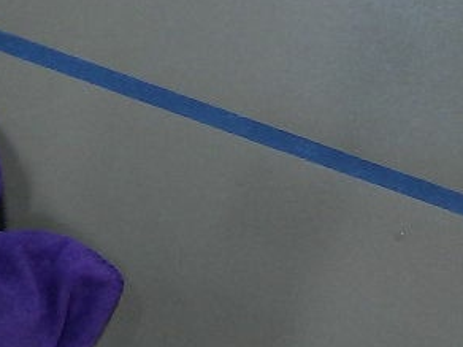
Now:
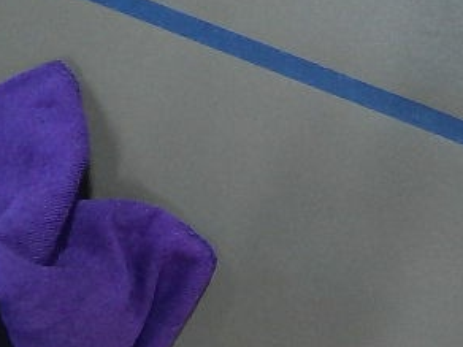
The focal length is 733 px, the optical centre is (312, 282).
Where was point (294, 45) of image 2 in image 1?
[188, 88]
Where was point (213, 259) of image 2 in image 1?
[120, 281]
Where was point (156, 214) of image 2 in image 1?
[65, 243]
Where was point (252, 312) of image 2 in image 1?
[159, 329]
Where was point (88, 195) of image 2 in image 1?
[1, 227]
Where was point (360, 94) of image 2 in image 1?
[249, 130]
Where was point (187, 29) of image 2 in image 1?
[91, 75]
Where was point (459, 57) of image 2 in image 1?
[334, 96]
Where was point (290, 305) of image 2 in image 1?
[193, 320]
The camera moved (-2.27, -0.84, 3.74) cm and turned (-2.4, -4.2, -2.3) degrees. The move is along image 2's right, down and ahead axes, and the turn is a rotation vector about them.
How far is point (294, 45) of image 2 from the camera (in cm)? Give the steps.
Same point in image 1: (188, 88)
Lens distortion: small
Without the rotation = (188, 88) rotated by (2.4, 4.2, 2.3) degrees = (250, 53)
Shift in x = 250 - 294 = -44 px
Pixels from centre = 250 - 312 = -62 px
Depth = (focal length * move right - pixels from centre * move ahead) / shift = (733 * (-2.27) - (-62) * 3.74) / (-44) = (-1663.91 - (-231.88)) / (-44) = -1432.03 / (-44) = 32.5 cm
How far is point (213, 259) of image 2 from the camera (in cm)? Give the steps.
Same point in image 1: (120, 281)
Lens distortion: small
Without the rotation = (120, 281) rotated by (2.4, 4.2, 2.3) degrees = (177, 244)
Shift in x = 177 - 213 = -36 px
Pixels from centre = 177 - 312 = -135 px
Depth = (focal length * move right - pixels from centre * move ahead) / shift = (733 * (-2.27) - (-135) * 3.74) / (-36) = (-1663.91 - (-504.9)) / (-36) = -1159.01 / (-36) = 32.2 cm
